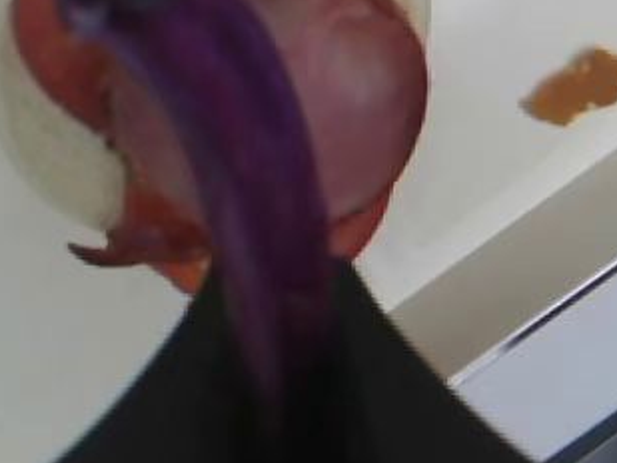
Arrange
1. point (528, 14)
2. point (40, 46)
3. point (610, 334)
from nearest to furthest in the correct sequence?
point (40, 46) → point (528, 14) → point (610, 334)

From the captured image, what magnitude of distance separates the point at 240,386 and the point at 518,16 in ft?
0.510

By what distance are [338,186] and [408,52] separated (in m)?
0.029

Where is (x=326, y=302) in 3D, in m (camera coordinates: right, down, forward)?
(0.002, 0.007, 0.105)

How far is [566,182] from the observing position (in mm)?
244

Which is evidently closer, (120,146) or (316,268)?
(316,268)

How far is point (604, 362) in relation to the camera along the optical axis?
27.3 centimetres

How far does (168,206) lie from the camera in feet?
0.635

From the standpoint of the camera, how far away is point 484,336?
23.3 cm

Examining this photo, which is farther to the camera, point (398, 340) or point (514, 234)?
point (514, 234)

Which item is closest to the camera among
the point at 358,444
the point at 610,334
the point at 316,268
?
the point at 358,444

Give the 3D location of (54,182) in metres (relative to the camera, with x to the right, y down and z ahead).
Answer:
(-0.052, -0.010, 0.201)

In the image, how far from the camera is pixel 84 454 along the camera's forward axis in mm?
78

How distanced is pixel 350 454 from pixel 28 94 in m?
0.134

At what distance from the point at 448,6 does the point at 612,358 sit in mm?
113

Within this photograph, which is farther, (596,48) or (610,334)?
(610,334)

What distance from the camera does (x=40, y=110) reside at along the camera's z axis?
7.57 inches

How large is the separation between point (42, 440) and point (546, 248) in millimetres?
129

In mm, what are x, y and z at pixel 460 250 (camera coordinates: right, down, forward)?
(37, 4, 246)

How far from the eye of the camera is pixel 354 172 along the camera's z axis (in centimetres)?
18.6

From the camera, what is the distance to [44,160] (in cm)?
19.8

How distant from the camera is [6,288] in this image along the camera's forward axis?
0.734 ft

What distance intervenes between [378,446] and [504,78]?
163 mm
